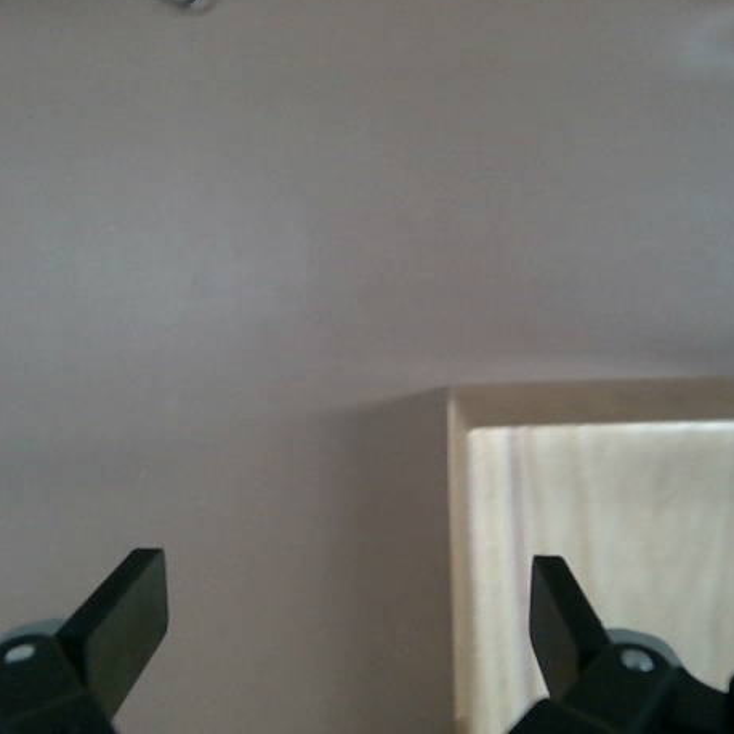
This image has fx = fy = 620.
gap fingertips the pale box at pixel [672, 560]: 31 cm
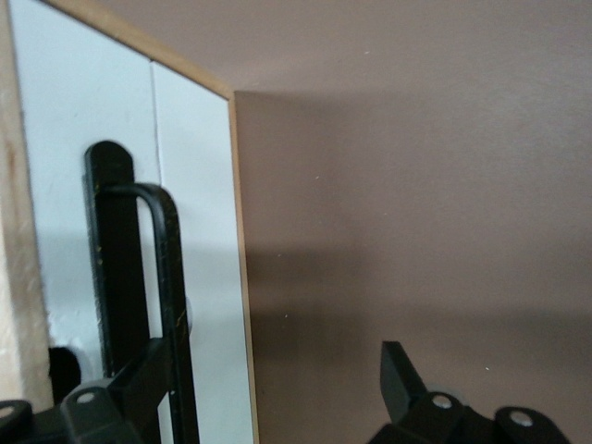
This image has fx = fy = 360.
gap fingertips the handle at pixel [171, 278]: 6 cm
